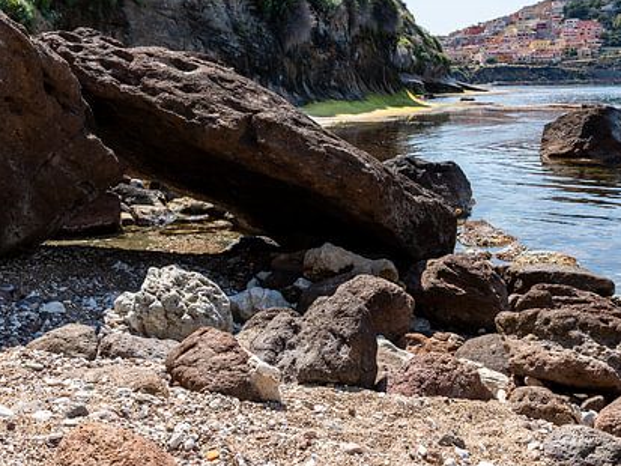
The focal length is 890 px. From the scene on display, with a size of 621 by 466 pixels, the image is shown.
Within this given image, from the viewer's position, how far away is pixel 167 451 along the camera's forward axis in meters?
4.62

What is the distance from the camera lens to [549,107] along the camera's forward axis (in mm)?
59019

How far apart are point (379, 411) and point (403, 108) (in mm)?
51222

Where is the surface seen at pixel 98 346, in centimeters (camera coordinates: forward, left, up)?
(688, 163, -87)

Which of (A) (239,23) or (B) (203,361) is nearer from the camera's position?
(B) (203,361)

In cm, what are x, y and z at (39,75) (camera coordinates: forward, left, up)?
(899, 274, 159)

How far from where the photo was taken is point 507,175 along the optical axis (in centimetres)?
2520

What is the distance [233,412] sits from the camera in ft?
17.6

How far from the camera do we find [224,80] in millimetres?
10751

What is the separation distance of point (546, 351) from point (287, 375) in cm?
232

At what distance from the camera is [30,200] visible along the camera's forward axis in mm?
9173

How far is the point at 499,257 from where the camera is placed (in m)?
14.0

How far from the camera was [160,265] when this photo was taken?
1066 centimetres

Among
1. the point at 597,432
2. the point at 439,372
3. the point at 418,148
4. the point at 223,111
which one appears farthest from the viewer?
the point at 418,148

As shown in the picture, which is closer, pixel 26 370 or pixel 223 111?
pixel 26 370

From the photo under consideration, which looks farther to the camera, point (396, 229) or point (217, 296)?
point (396, 229)

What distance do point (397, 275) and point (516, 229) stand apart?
22.7 feet

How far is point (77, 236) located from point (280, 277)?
3.30m

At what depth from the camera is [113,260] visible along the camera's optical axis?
10.5m

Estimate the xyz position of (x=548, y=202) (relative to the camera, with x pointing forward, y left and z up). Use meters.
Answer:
(20.24, -5.45, 0.71)

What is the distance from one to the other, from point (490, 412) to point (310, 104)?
40.8m

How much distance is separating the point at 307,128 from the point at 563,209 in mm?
10230

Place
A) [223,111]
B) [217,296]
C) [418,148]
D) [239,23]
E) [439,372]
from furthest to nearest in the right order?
[239,23]
[418,148]
[223,111]
[217,296]
[439,372]
